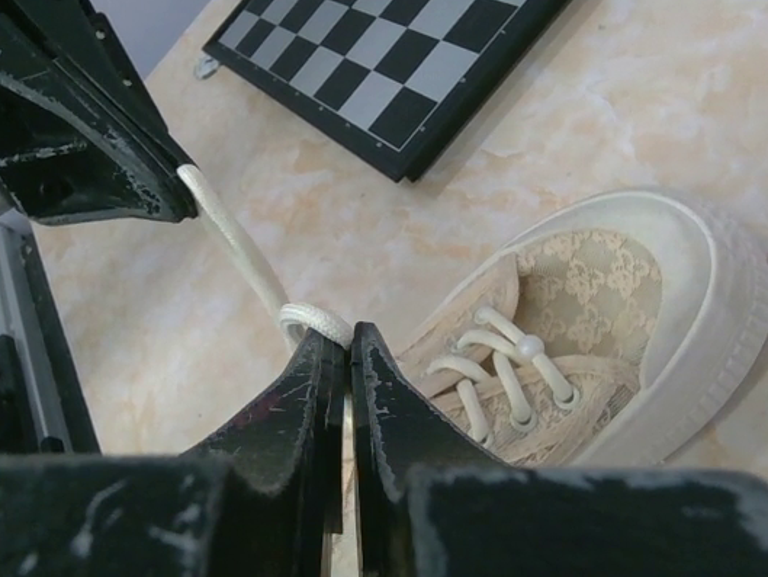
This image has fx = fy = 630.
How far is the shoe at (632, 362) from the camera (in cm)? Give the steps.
Physical size ≈ 9.4 cm
Endpoints: (511, 241), (699, 429)
Size in pixels = √((699 - 511)² + (429 - 241)²) = 266 px
Depth = focal length · physical size / size in pixels = 630 · 9.4 / 266 = 22.3 cm
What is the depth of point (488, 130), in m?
0.354
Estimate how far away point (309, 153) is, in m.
0.441
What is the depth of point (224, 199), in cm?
47.6
